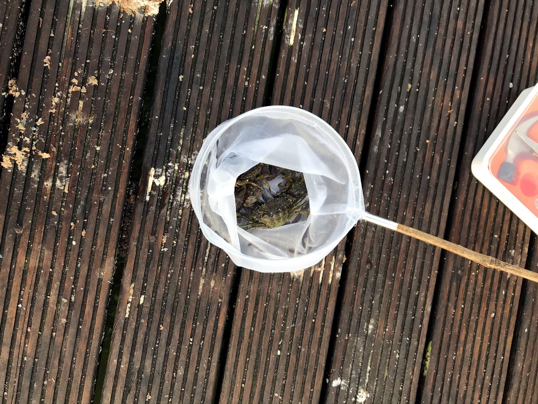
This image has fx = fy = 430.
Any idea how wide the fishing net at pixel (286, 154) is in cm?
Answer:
around 20.0 centimeters
